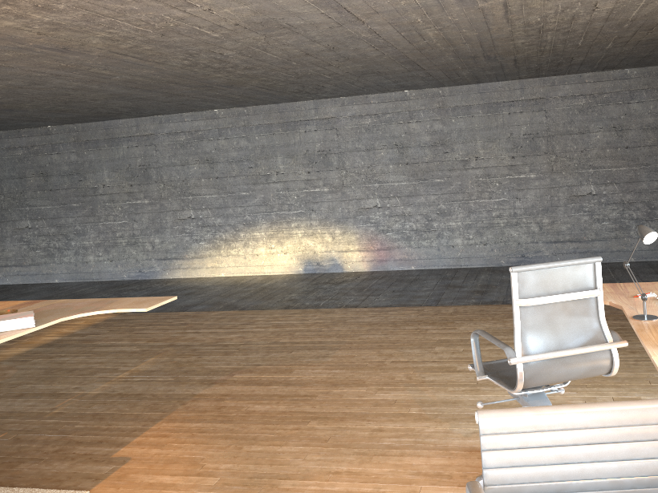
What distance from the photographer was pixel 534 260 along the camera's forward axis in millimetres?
9855

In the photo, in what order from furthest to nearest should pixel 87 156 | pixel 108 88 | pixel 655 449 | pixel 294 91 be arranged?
pixel 87 156
pixel 294 91
pixel 108 88
pixel 655 449

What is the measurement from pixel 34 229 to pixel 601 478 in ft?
38.5

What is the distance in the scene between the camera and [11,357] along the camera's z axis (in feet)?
21.6

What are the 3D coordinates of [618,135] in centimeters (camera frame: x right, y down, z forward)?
(390, -148, 933)

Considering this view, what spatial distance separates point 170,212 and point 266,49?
19.6ft

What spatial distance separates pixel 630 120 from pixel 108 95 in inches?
263

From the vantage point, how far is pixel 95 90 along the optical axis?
25.2 feet

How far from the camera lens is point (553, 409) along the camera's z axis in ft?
5.86

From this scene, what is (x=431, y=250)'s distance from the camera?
1024 cm

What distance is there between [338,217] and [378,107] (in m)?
1.73

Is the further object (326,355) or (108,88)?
(108,88)

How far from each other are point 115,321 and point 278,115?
4221 millimetres

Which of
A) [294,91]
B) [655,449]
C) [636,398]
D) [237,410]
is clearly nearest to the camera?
[655,449]

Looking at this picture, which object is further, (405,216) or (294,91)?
(405,216)

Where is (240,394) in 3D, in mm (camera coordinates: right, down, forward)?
(-598, 996, 4947)

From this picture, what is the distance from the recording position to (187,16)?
4397 mm

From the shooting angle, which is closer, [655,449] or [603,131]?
[655,449]

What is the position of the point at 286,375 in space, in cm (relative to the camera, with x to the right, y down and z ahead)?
(-31, 93, 530)

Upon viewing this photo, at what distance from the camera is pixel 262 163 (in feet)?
35.4

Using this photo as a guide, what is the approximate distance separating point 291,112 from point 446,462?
303 inches

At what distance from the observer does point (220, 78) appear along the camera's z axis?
7345 mm

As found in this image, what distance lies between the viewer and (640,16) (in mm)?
5442
